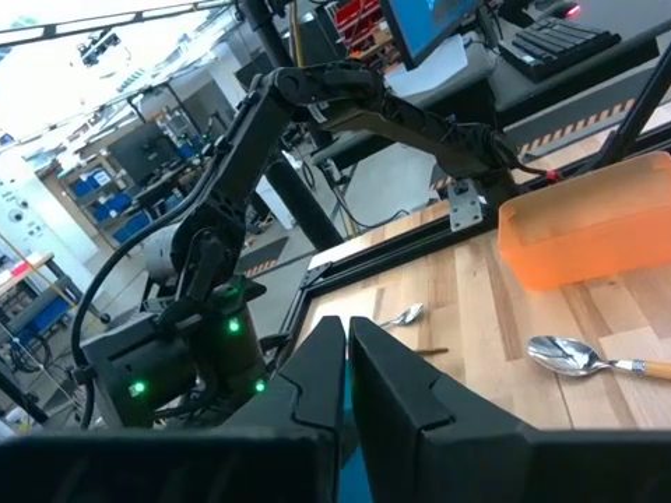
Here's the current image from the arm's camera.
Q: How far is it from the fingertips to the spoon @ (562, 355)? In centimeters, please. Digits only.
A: 39.2
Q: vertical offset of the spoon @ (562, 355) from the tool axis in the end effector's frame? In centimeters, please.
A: down by 17.5
